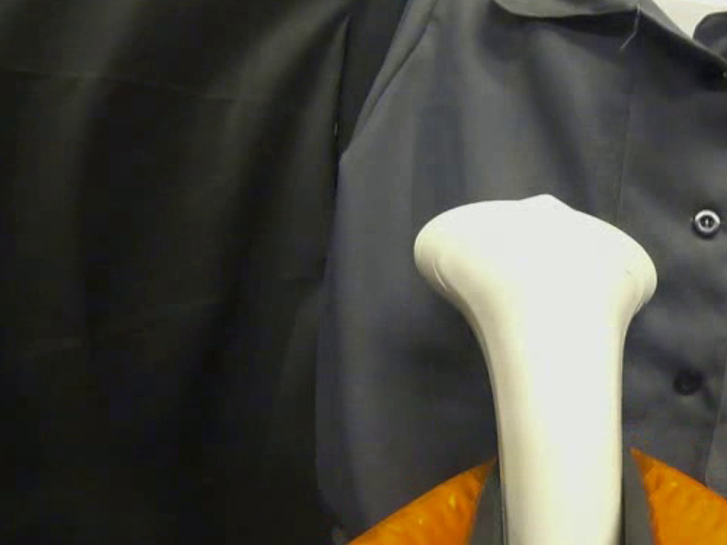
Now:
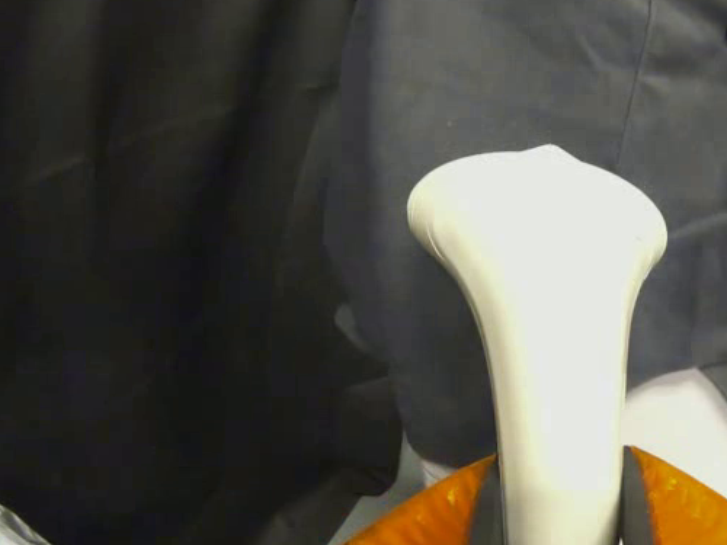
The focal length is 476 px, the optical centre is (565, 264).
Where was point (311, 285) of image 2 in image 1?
[299, 464]
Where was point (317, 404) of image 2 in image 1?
out of view
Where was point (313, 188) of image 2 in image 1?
[298, 373]
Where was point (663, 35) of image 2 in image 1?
hidden
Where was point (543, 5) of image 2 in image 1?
hidden
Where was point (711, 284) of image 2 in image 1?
out of view
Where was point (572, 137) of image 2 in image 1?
hidden
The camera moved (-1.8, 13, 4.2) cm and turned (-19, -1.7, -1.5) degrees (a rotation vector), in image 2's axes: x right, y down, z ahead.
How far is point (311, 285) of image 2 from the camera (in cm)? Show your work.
Same point in image 1: (299, 464)
Lens distortion: too large to triangulate
Depth ≈ 92.2 cm
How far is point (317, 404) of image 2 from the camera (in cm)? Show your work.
Same point in image 1: out of view, so can't triangulate
Depth ≈ 98.4 cm
